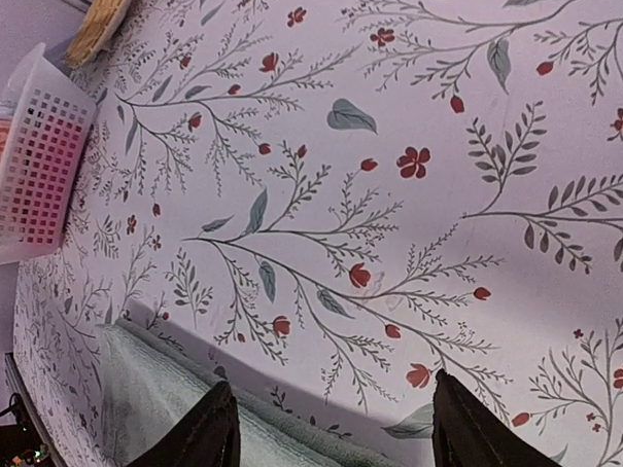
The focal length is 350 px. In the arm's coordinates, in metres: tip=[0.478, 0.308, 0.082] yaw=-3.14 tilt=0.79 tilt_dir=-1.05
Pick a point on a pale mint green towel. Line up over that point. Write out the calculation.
Pale mint green towel: pixel (136, 359)
Where the gripper would land: (400, 358)
Error right in the image ≈ -0.185 m
Error up in the image ≈ -0.019 m
Image right, in the arm's axes = (cos(yaw), sin(yaw)) = (cos(-3.14), sin(-3.14)) = (-1.000, -0.002)
Image up, in the arm's axes = (-sin(yaw), cos(yaw)) = (0.002, -1.000)
Move = error right × image right + error up × image up = -0.185 × (-1.000, -0.002) + (-0.019) × (0.002, -1.000) = (0.185, 0.019) m
New position = tip + move = (0.478, 0.308) + (0.185, 0.019) = (0.663, 0.327) m
Length of the move = √(0.185² + 0.019²) = 0.186 m
Lined up before moving (within 0.02 m)? 0.186 ≥ 0.02, so no
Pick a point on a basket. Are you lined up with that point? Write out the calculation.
Basket: pixel (56, 112)
Where the gripper would land: (400, 358)
Error right in the image ≈ -0.328 m
Error up in the image ≈ 0.211 m
Image right, in the arm's axes = (cos(yaw), sin(yaw)) = (cos(-3.14), sin(-3.14)) = (-1.000, -0.002)
Image up, in the arm's axes = (-sin(yaw), cos(yaw)) = (0.002, -1.000)
Move = error right × image right + error up × image up = -0.328 × (-1.000, -0.002) + 0.211 × (0.002, -1.000) = (0.328, -0.210) m
New position = tip + move = (0.478, 0.308) + (0.328, -0.210) = (0.806, 0.098) m
Length of the move = √(0.328² + (-0.210)²) = 0.389 m
Lined up (within 0.02 m)? 0.389 ≥ 0.02, so no
